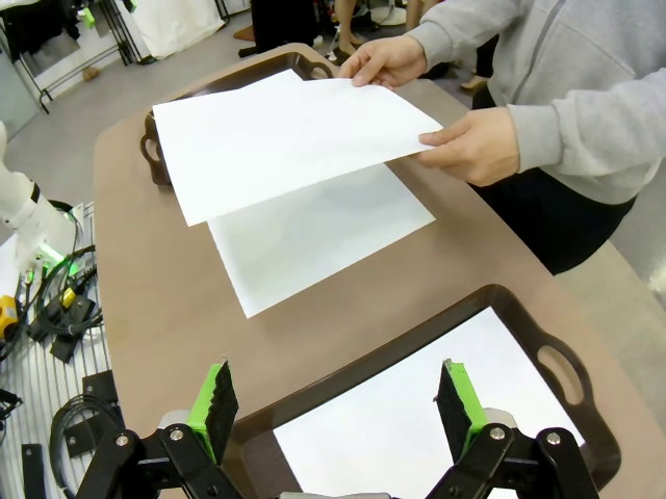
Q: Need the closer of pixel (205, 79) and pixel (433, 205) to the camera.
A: pixel (433, 205)
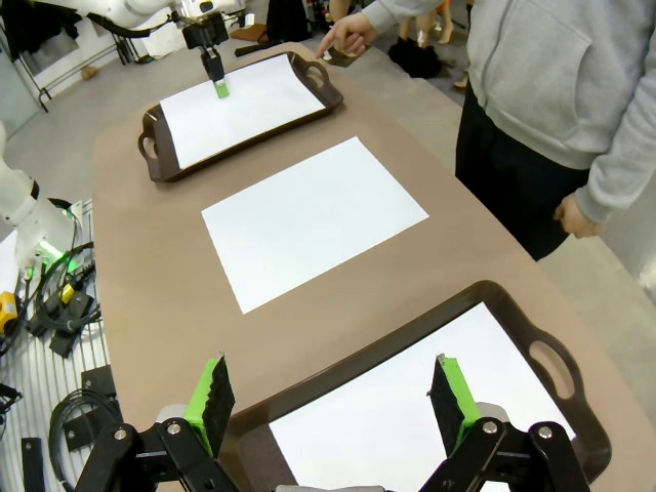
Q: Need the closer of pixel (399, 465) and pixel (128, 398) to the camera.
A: pixel (399, 465)
